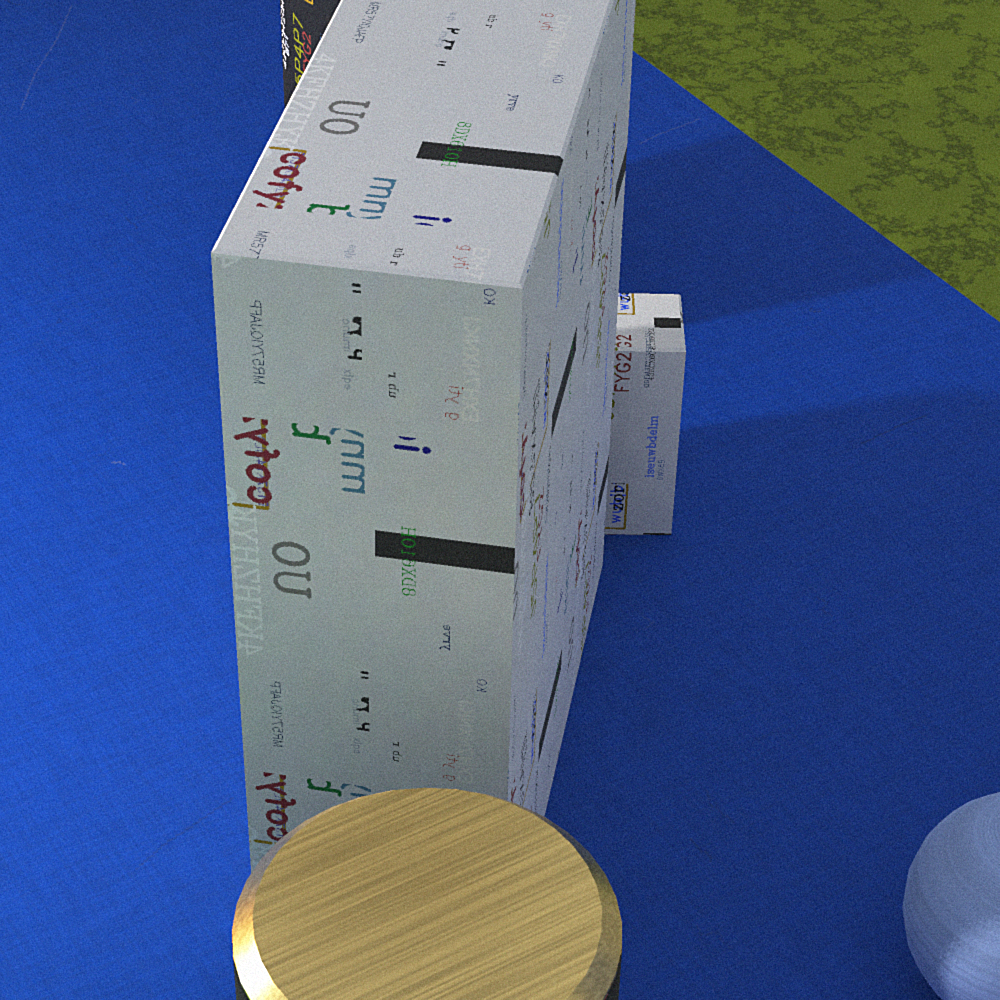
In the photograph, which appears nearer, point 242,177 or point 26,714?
point 26,714

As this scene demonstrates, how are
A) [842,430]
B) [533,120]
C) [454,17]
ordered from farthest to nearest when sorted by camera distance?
[842,430]
[454,17]
[533,120]

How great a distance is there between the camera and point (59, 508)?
2.381 feet

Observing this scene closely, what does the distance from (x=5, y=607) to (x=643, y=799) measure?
7.62 inches

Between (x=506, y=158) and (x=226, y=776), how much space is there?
0.717 ft

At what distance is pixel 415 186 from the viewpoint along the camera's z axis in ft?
1.57

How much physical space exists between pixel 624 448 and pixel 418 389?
0.23 m

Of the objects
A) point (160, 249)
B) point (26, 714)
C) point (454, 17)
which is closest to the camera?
point (454, 17)

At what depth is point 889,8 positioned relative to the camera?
2.57m

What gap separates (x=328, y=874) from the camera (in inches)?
18.20

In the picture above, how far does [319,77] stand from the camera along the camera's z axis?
0.52m

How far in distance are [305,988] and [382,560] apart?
0.322 ft

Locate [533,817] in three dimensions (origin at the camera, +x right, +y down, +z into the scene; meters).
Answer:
(0.007, 0.063, 0.475)

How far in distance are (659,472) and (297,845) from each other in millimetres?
263

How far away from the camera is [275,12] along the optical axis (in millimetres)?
984

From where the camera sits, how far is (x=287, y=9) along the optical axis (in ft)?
2.41

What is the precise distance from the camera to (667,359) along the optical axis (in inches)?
26.79

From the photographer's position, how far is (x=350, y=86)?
1.679 feet

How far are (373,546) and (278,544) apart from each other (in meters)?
0.02

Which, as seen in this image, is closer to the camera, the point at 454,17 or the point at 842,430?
the point at 454,17

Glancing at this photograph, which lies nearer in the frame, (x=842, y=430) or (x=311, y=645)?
(x=311, y=645)

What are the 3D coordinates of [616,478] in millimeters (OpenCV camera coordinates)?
(34, -6, 707)

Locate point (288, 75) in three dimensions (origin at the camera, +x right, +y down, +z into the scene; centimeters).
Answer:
(-6.6, -13.2, 74.9)
